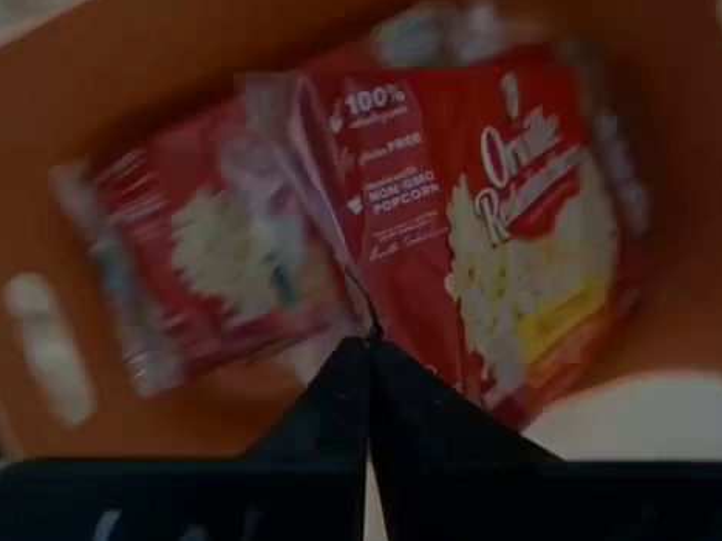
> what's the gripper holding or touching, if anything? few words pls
a red popcorn bag
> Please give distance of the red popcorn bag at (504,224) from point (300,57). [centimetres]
10.7
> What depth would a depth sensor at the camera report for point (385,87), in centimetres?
18.6
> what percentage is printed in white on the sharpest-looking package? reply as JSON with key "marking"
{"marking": "100%"}
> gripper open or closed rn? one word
closed
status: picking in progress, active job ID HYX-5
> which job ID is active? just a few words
job HYX-5
